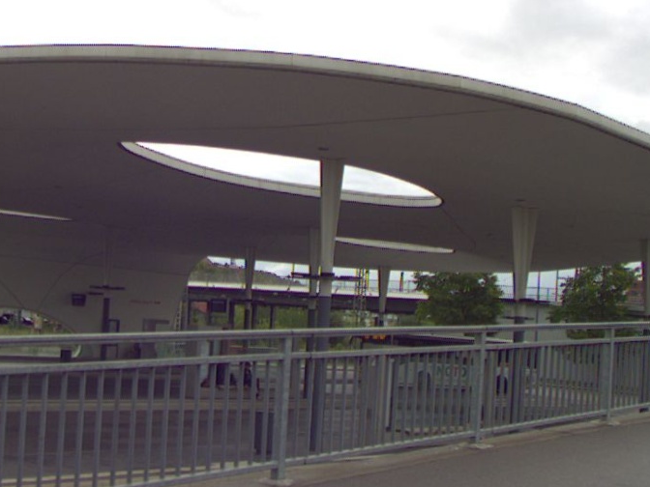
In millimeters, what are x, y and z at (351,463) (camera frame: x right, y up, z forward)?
(521, -4472, 20606)

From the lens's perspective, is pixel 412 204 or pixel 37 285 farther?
pixel 37 285

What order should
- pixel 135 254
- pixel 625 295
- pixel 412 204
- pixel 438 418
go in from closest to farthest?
pixel 438 418, pixel 412 204, pixel 135 254, pixel 625 295

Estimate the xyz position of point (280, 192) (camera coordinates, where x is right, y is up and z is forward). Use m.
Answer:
(-1.63, 1.73, 34.37)

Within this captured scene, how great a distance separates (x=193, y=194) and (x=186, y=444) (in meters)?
13.2

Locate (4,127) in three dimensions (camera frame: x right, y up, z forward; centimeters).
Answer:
(-728, 260, 2114)

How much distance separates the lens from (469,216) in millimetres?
37025

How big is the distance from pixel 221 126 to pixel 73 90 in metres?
3.26

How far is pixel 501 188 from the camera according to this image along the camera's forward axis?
91.5ft

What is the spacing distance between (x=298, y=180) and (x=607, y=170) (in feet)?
38.4

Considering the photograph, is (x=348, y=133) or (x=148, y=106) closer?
(x=148, y=106)

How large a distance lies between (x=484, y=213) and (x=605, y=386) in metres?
25.9

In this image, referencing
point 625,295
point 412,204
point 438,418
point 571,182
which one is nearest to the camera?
point 438,418

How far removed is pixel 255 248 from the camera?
50.3m

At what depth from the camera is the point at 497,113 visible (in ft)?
68.8

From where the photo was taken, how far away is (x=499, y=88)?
19973 millimetres

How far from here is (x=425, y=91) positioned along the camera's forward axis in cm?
1958

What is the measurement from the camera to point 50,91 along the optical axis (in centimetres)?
1899

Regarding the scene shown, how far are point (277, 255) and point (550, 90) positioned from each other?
38.6 metres

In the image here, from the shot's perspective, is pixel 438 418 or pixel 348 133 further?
pixel 348 133

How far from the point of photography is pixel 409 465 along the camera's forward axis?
22.2 meters

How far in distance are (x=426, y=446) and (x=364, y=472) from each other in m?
12.9

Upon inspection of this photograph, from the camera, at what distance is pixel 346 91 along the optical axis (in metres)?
19.3
